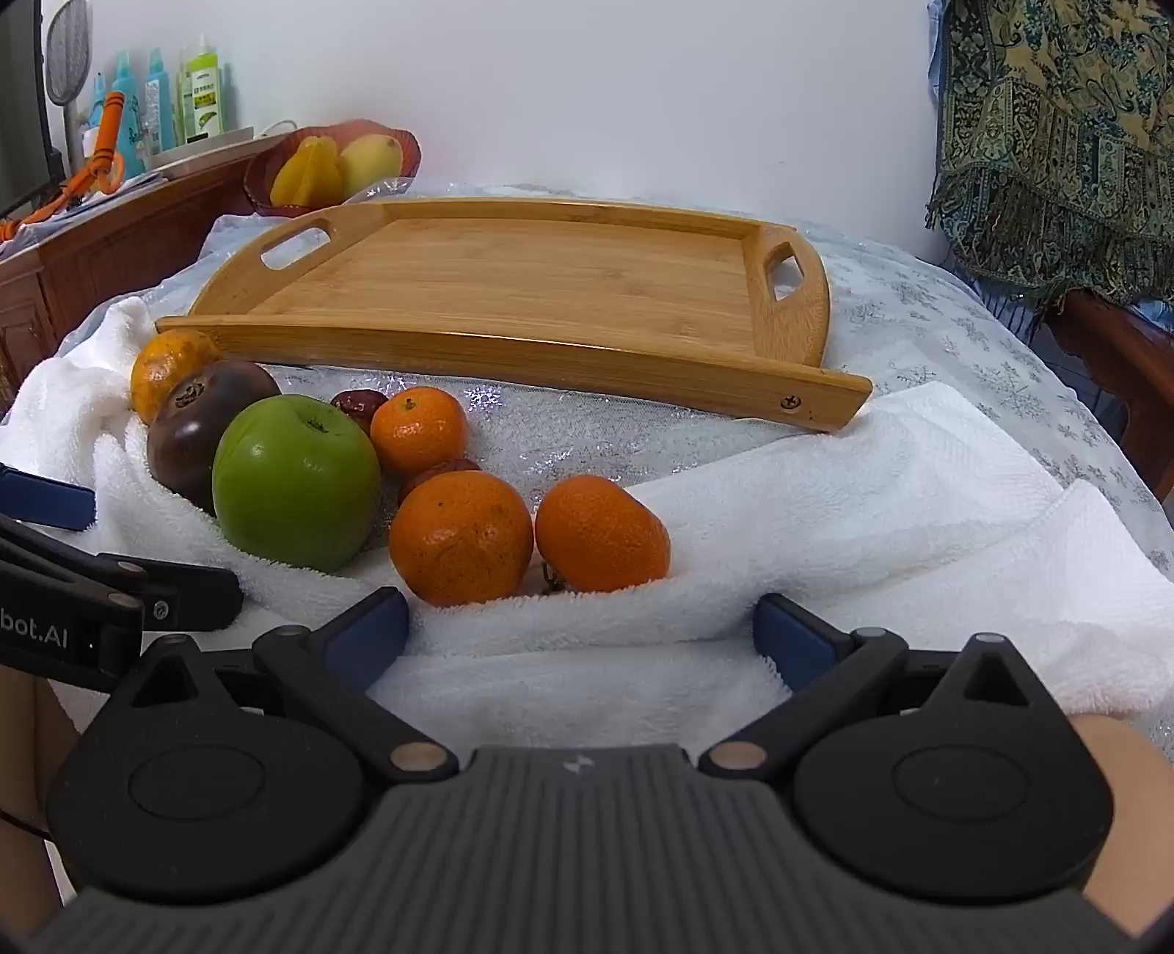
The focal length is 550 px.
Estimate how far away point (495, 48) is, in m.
0.604
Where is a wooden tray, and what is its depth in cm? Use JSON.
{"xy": [577, 296], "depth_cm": 29.0}
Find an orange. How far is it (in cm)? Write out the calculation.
Pixel: (596, 534)
Edge pixels: (546, 494), (648, 581)
Apparent span = sqrt((648 - 546)^2 + (581 - 494)^2) = 134 px
Real span ≈ 3.8 cm
Distance = focal length * real span / apparent span = 550 * 3.8 / 134 = 15.6 cm
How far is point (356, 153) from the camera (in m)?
0.489
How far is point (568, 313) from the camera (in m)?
0.273
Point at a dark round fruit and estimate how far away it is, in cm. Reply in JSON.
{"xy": [197, 412], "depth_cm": 16.6}
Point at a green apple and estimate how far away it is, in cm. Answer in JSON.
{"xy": [295, 468], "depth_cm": 14.3}
